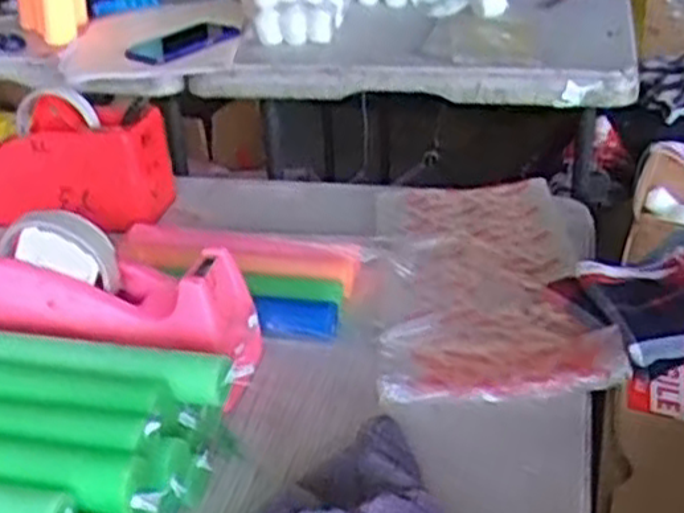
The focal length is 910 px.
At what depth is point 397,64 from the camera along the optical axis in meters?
1.168

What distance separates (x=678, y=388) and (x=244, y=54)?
0.809 meters

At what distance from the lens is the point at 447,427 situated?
0.550 m

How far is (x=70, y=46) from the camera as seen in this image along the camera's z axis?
3.992 ft

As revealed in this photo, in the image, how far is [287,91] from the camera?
1.134 meters

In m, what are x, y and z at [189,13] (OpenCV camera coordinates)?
(-0.224, -0.358, 1.330)

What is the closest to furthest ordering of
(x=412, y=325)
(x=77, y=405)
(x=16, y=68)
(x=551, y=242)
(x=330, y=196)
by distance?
1. (x=77, y=405)
2. (x=412, y=325)
3. (x=551, y=242)
4. (x=330, y=196)
5. (x=16, y=68)

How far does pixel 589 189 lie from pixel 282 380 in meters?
1.047

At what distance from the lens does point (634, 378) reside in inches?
22.72

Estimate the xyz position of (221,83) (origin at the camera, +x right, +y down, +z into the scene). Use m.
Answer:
(-0.156, -0.224, 1.173)

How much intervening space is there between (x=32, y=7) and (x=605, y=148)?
2.874ft

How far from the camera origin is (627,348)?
56.9cm

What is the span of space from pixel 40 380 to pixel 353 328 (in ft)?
0.719

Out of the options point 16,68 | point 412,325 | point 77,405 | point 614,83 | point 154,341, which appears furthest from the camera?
point 16,68

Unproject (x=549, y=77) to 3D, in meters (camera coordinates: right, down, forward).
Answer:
(0.254, -0.219, 1.118)

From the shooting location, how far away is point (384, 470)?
47.6 centimetres

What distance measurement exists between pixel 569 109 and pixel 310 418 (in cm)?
74.9

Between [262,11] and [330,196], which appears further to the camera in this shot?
[262,11]

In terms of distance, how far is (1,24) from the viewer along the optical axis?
1426 millimetres

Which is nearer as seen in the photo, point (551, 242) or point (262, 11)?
point (551, 242)

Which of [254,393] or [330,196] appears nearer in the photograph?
[254,393]

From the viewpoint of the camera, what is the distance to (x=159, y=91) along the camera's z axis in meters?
1.229

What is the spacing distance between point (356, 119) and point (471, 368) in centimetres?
157.4
